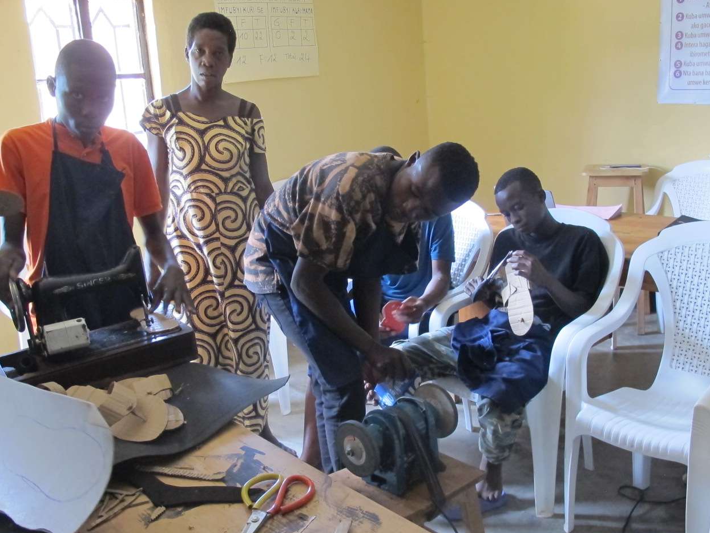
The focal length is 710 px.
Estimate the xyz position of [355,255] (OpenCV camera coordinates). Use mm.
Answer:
(0, -29, 1831)

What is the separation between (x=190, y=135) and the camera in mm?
2282

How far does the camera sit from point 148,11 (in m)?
3.80

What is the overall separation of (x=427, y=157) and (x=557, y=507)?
1.45 metres

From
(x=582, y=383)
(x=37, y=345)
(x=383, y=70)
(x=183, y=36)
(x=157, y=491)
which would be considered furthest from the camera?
(x=383, y=70)

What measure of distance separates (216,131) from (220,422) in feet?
4.01

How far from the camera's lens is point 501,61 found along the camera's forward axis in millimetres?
4940

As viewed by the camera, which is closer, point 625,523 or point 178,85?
point 625,523

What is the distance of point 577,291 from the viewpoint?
2.48 meters

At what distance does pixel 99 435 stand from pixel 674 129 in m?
4.09

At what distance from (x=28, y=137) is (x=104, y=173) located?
203 millimetres

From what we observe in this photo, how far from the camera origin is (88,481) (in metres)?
1.06

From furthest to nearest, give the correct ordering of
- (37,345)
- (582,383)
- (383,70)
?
(383,70) > (582,383) > (37,345)

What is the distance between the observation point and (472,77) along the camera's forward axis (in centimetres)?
509

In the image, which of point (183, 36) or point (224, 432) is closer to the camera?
point (224, 432)

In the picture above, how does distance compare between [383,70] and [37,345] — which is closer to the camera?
[37,345]

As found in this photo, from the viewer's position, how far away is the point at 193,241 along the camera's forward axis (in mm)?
2359

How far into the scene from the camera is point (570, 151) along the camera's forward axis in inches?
187

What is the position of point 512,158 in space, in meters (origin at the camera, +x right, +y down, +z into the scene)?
(1.11, -0.76, 5.04)

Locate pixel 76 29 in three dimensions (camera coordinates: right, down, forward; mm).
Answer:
(-1451, -1228, 3667)

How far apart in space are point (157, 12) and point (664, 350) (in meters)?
2.99

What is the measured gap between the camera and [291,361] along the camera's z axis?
13.0 ft

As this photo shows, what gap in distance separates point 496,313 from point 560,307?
0.73 ft
